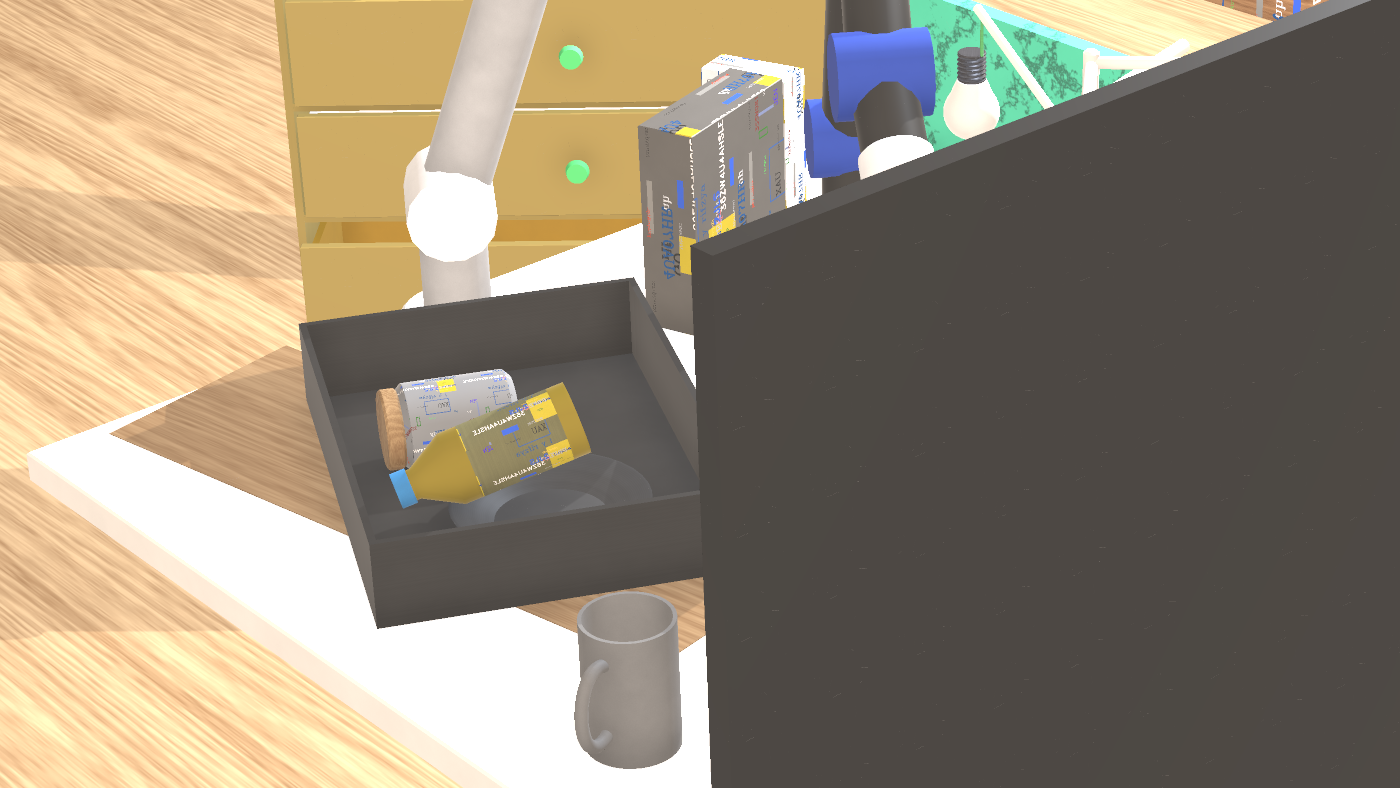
Input: The bulb at <971, 97> is how far from the jar at <435, 410>?
Output: My estimate is 0.55 meters.
Input: Kindly provide the distance between the bottle at <495, 450> and the mug at <628, 680>.
Output: Straight line: 0.36 meters.
Input: The jar at <435, 410>: more than 5 meters from the lens or not? Return a boolean.
Output: False
Input: So how far is the point at <1194, 229> from the point at <889, 106>?
Output: Somewhere around 0.38 meters.
